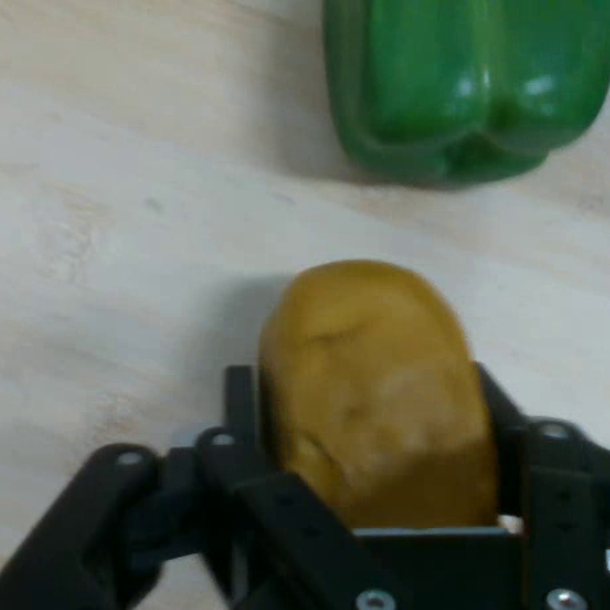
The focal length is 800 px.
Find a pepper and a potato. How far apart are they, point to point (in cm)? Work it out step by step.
Pepper: pixel (474, 79), depth ~ 17.9 cm
Potato: pixel (378, 391), depth ~ 16.1 cm
Gap in the image plane ~ 7.2 cm
Depth gap = 17.9 - 16.1 = 1.8 cm
Distance = sqrt(gap in the image plane**2 + depth gap**2) = sqrt(7.2**2 + 1.8**2) = 7.4 cm
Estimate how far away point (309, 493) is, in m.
0.117
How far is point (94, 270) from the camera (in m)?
0.215
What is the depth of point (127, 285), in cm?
21.5
